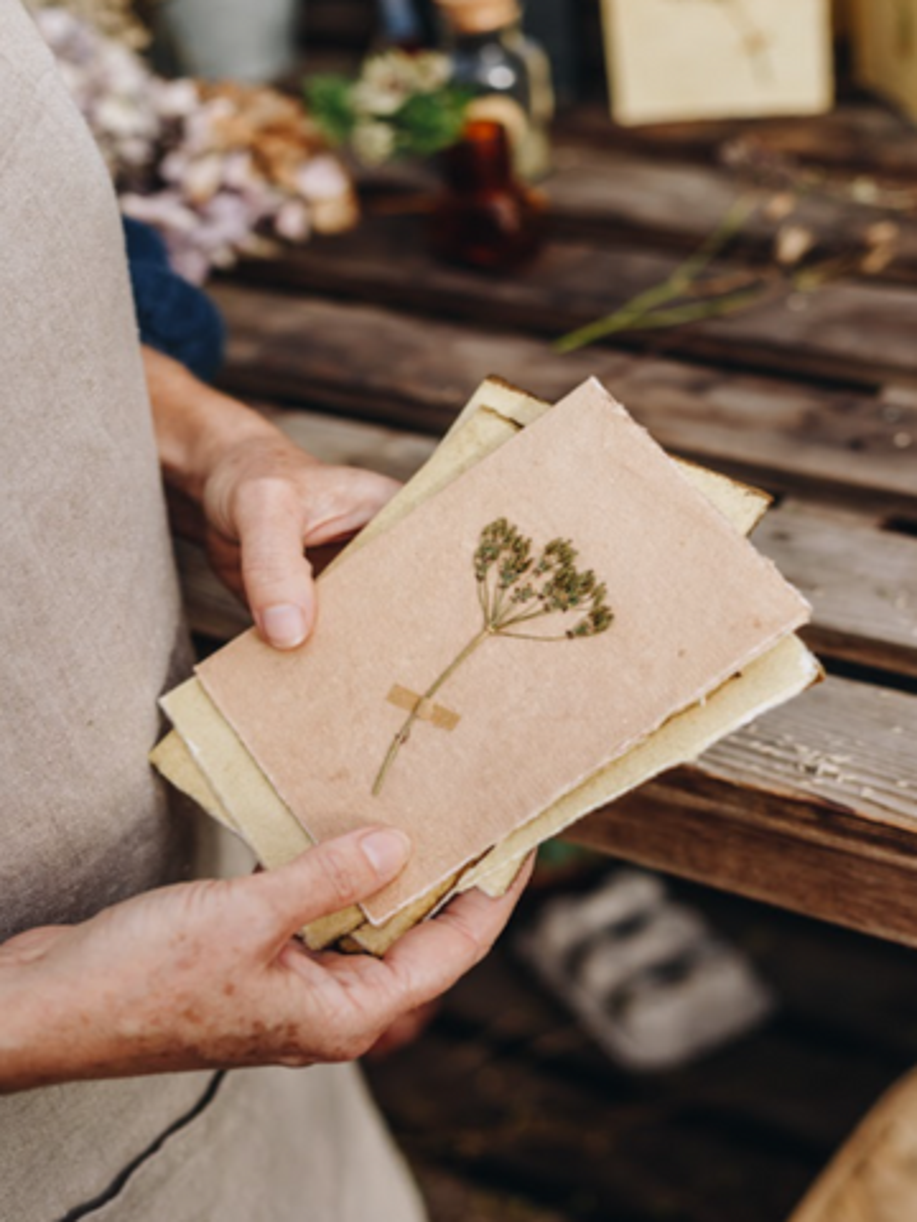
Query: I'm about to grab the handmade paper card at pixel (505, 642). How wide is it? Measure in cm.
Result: About 11 cm, judging by the image.
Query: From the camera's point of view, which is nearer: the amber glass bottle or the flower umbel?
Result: I'd say the flower umbel.
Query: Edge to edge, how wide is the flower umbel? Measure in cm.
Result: roughly 4 cm
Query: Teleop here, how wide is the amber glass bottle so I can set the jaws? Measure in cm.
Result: About 6 cm.
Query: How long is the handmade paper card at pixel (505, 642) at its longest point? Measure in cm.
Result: close to 18 cm
